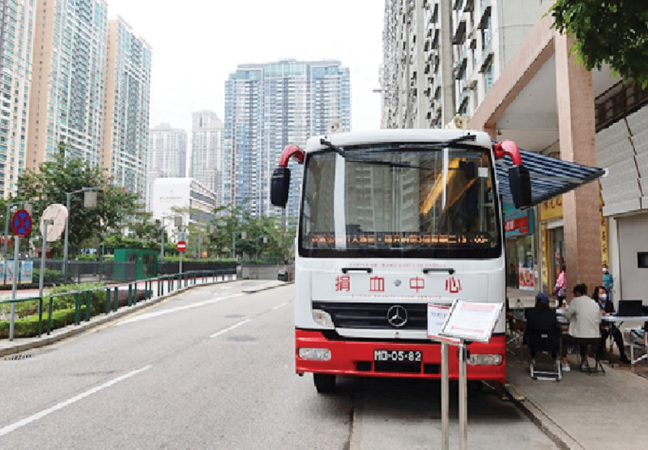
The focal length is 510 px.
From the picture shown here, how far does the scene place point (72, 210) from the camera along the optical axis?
3794cm

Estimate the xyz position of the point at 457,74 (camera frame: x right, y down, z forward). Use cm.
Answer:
(889, -1003, 3409)

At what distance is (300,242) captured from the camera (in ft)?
19.9

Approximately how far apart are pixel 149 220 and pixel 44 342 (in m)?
66.6

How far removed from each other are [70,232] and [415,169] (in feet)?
128

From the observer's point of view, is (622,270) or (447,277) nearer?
(447,277)

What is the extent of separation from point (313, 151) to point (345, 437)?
3.27m

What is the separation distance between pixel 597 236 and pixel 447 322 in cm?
657

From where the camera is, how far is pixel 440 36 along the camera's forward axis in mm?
37031

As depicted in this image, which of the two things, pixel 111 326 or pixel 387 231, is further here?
pixel 111 326

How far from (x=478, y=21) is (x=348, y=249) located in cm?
2556

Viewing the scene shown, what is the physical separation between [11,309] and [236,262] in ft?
160

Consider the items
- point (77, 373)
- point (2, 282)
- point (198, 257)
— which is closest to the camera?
point (77, 373)

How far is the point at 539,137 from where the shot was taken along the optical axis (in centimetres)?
1914

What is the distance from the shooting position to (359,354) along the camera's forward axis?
5547 mm

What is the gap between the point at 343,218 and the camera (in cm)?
588

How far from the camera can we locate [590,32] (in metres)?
5.95

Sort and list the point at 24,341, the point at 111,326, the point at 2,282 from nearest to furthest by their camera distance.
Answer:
1. the point at 24,341
2. the point at 111,326
3. the point at 2,282

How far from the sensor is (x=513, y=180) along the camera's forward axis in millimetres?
5848

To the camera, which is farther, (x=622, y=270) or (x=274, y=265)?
(x=274, y=265)

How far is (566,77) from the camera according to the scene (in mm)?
9844

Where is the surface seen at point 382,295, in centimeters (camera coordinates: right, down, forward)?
(64, 77, 559)

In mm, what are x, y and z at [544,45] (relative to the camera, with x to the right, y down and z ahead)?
(4657, -3785, 10781)
